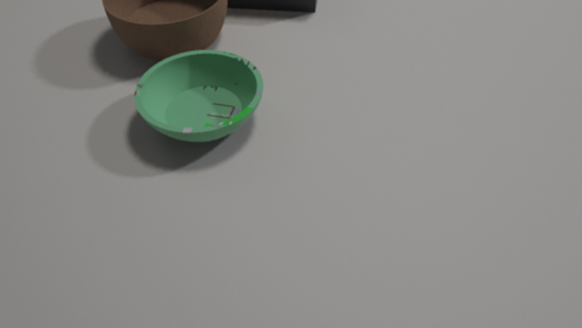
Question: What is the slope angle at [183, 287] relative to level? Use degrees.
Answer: 0°.

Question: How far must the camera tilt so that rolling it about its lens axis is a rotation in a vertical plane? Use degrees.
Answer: 47°.

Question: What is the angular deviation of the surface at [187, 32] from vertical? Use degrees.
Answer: 5°.

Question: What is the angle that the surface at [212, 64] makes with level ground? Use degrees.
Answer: 62°.

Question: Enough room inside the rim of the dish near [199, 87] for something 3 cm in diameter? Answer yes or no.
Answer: Yes.

